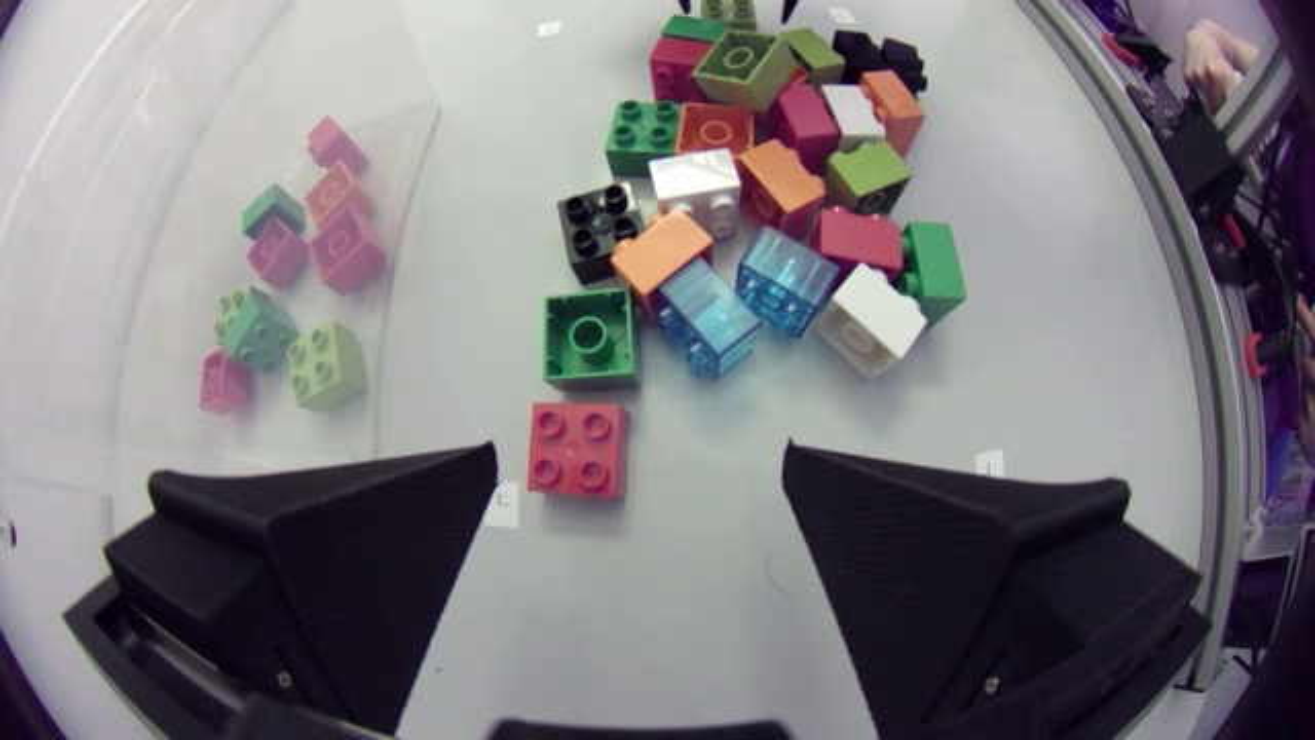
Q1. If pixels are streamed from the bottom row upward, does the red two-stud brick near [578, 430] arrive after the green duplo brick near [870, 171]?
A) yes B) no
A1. B

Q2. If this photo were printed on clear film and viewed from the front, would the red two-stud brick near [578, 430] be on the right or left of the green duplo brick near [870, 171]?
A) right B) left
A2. B

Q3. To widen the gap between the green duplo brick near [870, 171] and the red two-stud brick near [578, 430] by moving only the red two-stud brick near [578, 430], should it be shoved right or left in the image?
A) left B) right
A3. A

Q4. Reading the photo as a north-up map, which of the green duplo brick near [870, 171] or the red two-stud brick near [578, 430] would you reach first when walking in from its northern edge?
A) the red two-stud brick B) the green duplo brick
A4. B

